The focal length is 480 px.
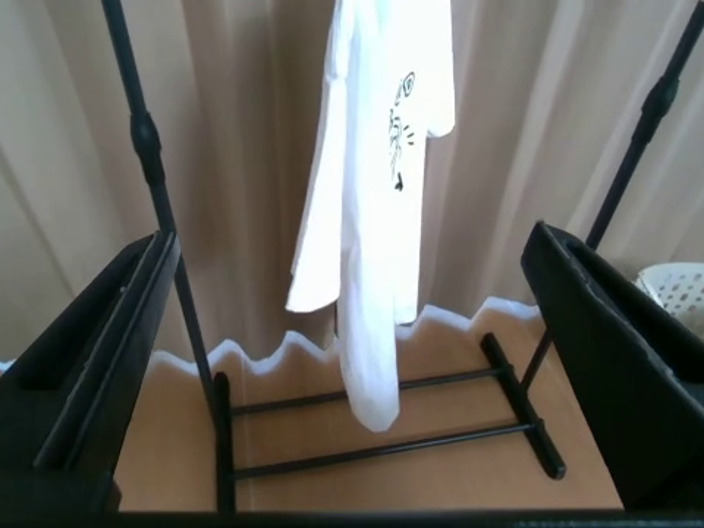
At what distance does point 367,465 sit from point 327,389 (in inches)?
9.10

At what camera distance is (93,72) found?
795 millimetres

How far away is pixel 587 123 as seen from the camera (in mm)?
1115

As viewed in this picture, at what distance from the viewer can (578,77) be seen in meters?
1.054

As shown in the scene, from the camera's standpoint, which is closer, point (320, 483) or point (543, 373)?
point (320, 483)

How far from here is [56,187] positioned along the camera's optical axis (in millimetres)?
916

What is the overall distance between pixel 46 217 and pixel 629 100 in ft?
4.137

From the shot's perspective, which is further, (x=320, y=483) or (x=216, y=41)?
(x=320, y=483)

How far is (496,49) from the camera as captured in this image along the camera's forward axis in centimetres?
96.2

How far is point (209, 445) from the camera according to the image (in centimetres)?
116.6

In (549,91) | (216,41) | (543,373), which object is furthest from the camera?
(543,373)

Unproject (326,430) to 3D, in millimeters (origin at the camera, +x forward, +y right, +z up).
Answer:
(1207, -67, -419)

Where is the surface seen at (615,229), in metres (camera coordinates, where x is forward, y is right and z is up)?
(1.366, 0.714, 0.094)

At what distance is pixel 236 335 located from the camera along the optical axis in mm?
1336

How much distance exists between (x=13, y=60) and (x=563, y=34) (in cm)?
100.7

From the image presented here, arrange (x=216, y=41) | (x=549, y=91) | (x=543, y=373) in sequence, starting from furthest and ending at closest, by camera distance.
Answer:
(x=543, y=373) > (x=549, y=91) > (x=216, y=41)

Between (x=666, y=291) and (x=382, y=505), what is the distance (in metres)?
0.886

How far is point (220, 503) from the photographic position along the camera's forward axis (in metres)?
1.048

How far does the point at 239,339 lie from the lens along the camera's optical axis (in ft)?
4.404

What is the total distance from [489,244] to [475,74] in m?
0.448

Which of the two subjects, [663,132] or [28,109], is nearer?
[28,109]

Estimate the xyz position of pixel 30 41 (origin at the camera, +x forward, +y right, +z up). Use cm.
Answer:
(73.7, -52.4, 36.3)

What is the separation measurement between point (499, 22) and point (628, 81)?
32.3cm
